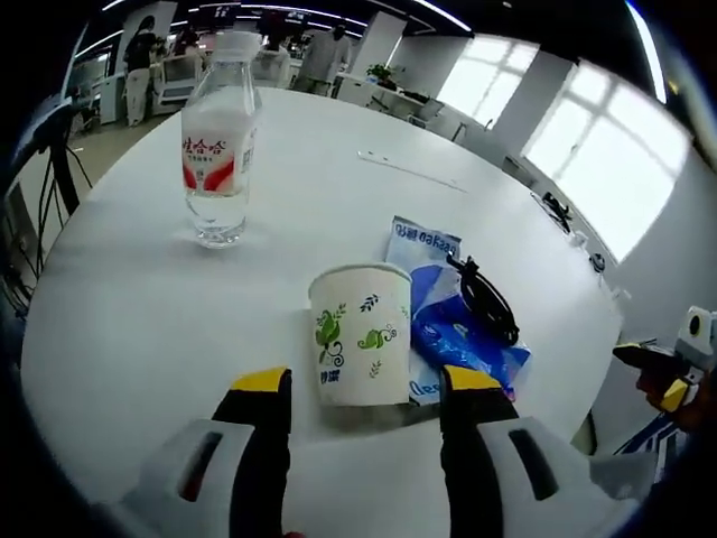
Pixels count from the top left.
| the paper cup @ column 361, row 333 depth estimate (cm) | 11.2 |
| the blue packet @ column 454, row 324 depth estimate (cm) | 20.7 |
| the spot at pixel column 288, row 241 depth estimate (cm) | 22.6 |
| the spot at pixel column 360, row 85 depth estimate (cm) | 243.0 |
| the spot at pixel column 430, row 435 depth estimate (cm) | 15.0 |
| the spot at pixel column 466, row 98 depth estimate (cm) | 301.6 |
